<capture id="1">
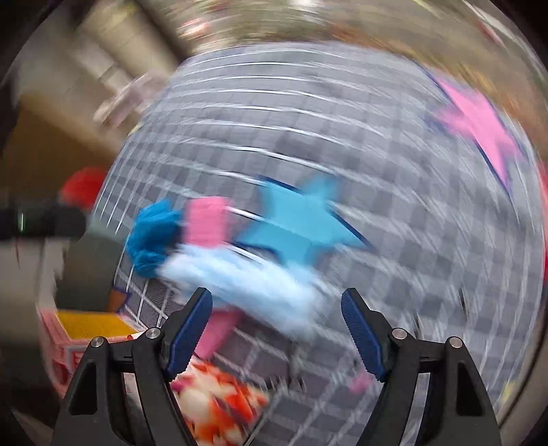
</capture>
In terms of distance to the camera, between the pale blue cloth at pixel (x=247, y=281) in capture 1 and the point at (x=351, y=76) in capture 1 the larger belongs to the point at (x=351, y=76) in capture 1.
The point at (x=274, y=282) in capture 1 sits 193 mm from the camera.
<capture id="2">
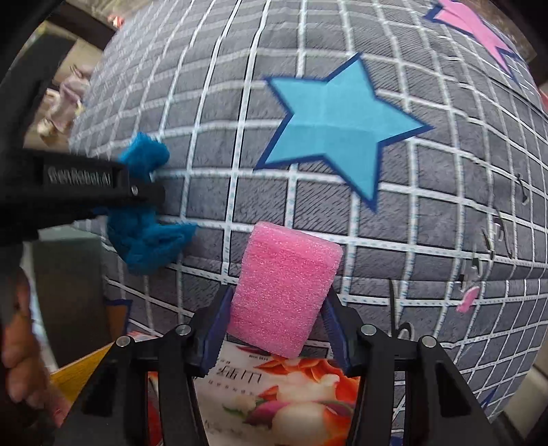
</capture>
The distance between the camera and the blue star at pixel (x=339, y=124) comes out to 125 mm.
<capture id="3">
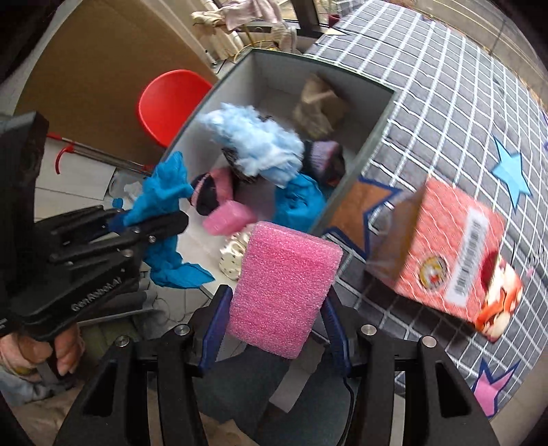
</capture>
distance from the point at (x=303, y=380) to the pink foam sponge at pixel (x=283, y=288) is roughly 886 mm
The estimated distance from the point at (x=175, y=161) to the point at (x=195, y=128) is 134 mm.
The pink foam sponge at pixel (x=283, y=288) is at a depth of 103 mm.
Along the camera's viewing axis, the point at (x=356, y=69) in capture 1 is 233 mm out.
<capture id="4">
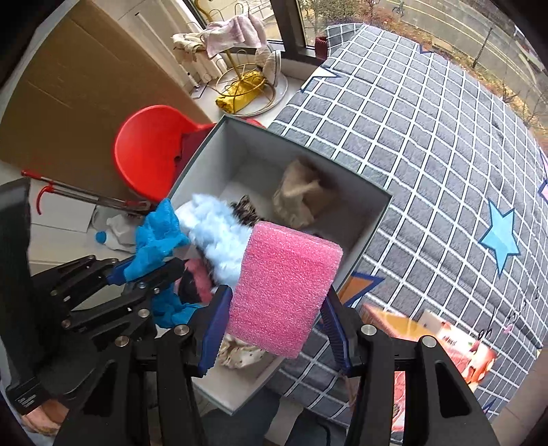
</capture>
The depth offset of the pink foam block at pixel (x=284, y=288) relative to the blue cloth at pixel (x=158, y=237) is -39 mm.
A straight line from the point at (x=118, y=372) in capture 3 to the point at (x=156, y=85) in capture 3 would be 712 mm long.
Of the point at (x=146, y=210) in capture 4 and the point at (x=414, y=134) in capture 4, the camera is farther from the point at (x=146, y=210) in capture 4.
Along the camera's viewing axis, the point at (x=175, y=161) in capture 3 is 137 mm out.
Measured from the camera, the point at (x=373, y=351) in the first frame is 67 mm away.
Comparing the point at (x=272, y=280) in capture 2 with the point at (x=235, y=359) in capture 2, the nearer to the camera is the point at (x=272, y=280) in capture 2.
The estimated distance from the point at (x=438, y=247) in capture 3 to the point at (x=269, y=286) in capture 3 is 103 mm.
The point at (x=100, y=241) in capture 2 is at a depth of 173 mm.
